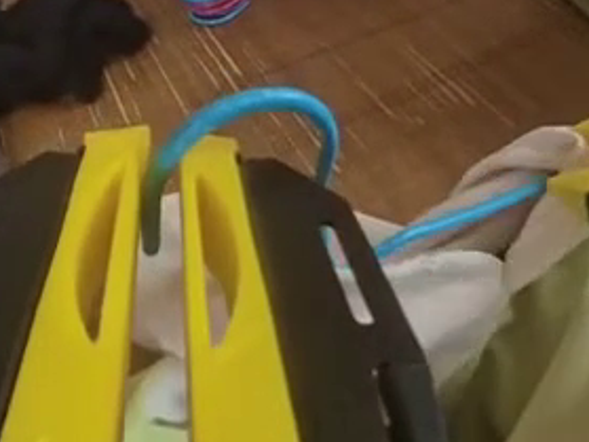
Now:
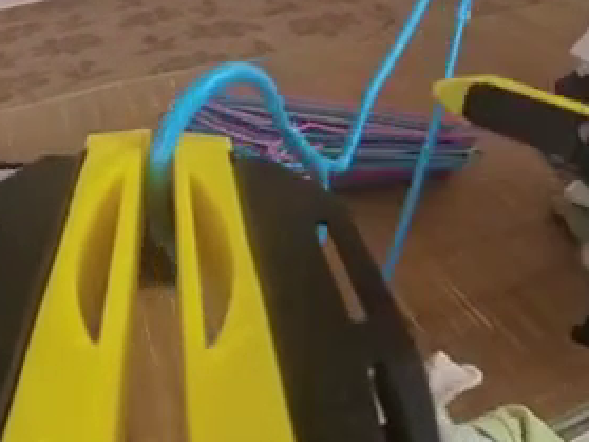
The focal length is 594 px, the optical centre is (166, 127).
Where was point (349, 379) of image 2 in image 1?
on the gripper
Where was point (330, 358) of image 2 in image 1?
on the gripper
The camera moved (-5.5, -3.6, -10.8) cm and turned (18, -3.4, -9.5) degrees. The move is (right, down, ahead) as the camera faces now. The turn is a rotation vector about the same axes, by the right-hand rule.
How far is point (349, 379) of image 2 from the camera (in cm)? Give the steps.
Same point in image 1: it moves with the camera, so can't triangulate
Depth by eye ~ 7.2 cm
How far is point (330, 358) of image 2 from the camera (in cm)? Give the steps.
Same point in image 1: it moves with the camera, so can't triangulate
Depth by eye ~ 7.4 cm
